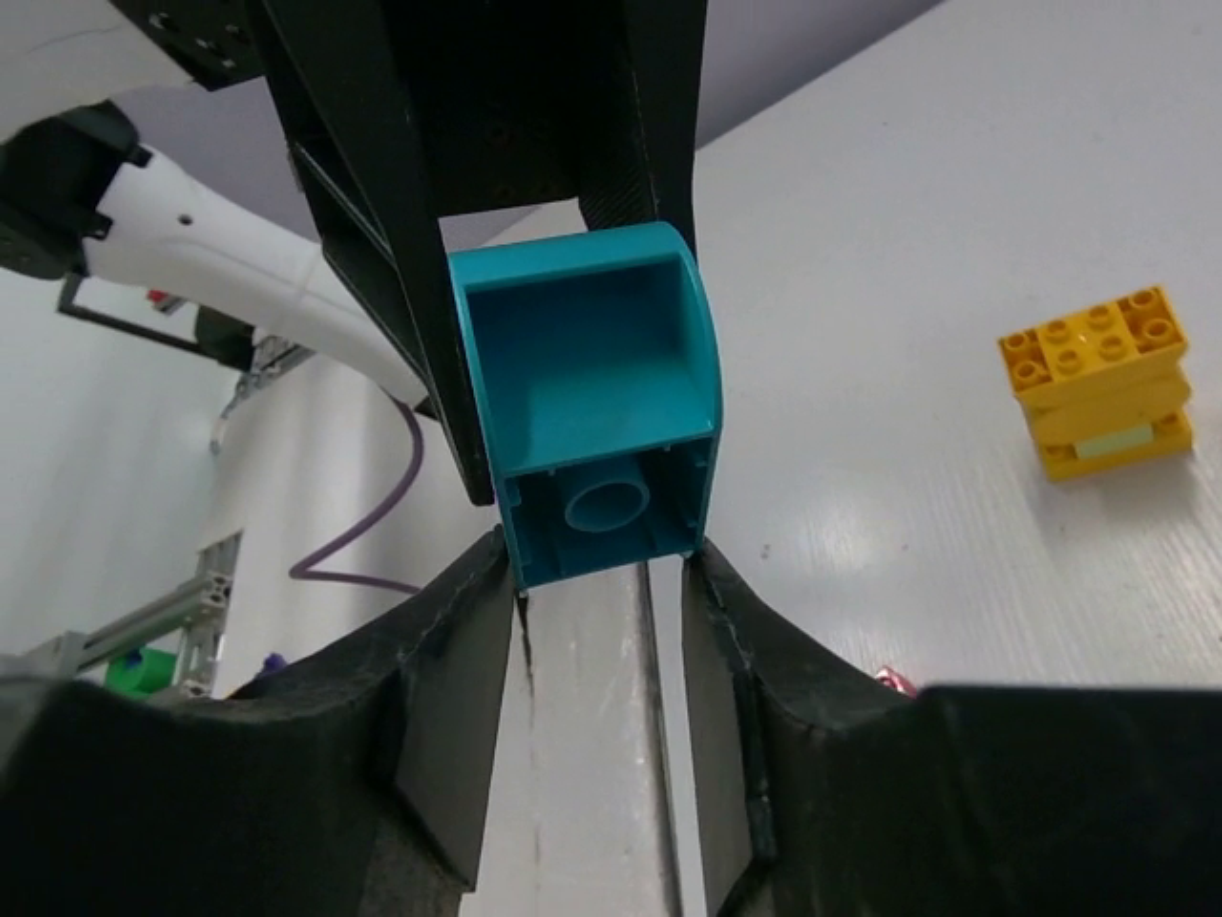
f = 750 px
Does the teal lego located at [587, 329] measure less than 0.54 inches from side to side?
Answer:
no
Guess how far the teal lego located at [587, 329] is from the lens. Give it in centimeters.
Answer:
10.2 centimeters
